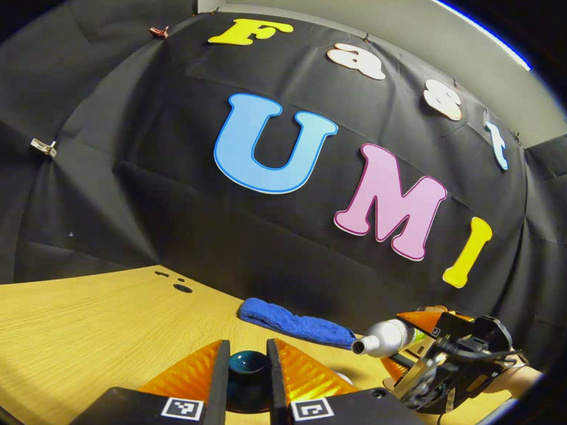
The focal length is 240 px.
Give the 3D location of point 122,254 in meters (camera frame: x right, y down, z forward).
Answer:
(-0.495, 0.137, 0.581)

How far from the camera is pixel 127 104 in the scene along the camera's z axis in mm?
554

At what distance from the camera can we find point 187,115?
0.629 meters

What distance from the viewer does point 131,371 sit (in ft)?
0.480

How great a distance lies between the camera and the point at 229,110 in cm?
64.7

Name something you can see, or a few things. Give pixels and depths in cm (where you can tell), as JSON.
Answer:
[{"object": "folded blue cloth", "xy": [293, 323], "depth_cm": 54.1}, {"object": "tilted bottle", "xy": [384, 338]}, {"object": "dark teal teacup lid", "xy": [248, 379], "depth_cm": 8.9}, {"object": "wooden table", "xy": [61, 332]}]

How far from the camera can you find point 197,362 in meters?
0.091

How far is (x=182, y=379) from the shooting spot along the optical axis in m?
0.070

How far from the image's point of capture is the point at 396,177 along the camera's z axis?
0.685 m

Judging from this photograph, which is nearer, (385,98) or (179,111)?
(179,111)

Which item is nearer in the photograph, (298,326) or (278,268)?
(298,326)

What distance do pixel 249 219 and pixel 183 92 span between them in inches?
21.37

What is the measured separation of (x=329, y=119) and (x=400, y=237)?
0.474 meters

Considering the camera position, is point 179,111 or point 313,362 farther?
point 179,111

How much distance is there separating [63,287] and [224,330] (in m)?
0.312

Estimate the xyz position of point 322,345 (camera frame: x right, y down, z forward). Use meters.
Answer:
(0.107, 0.356, 0.467)

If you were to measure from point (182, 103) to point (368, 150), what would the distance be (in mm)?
617

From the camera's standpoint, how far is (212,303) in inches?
20.63
